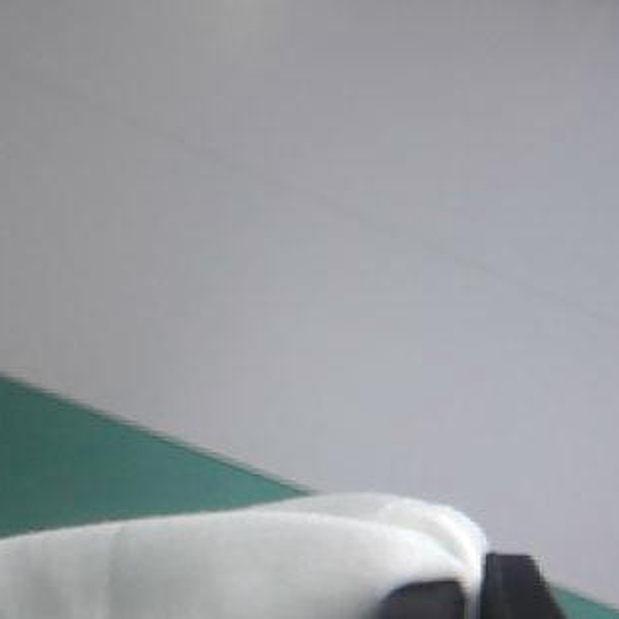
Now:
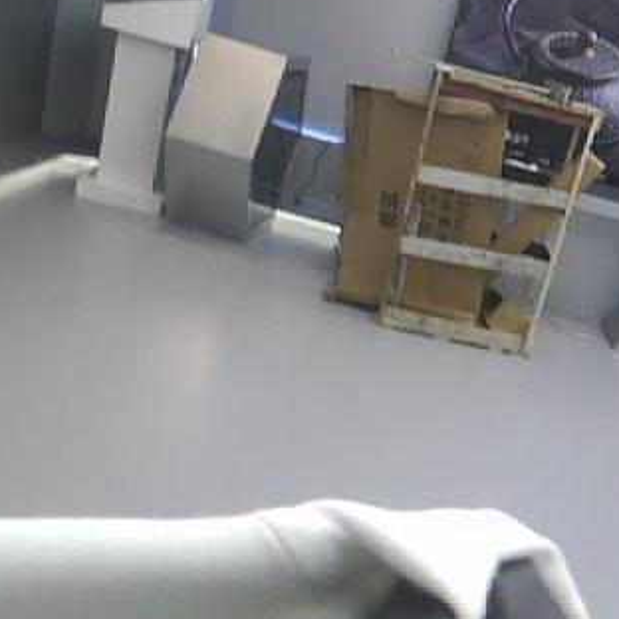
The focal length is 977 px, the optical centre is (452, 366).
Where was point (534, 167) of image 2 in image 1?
out of view
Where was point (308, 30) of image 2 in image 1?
out of view
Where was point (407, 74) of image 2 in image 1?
out of view
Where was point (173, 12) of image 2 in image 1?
out of view
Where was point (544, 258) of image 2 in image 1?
out of view
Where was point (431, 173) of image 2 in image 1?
out of view
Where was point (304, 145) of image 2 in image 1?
out of view
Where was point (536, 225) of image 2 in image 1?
out of view
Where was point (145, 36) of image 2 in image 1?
out of view
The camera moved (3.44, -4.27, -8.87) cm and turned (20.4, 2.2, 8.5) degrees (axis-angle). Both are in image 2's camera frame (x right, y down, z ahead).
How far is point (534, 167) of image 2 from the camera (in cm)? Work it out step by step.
Match in image 1: out of view, so can't triangulate
Depth by eye ≈ 370.3 cm
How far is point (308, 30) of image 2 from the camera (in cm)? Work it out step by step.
Match in image 1: out of view, so can't triangulate
Depth by eye ≈ 412.6 cm
